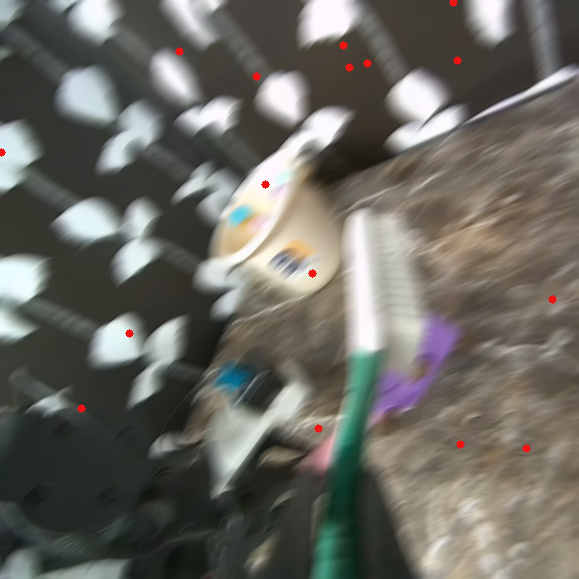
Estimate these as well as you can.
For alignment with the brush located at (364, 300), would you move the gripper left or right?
Right.

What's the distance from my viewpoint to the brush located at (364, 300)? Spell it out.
Thirteen centimetres.

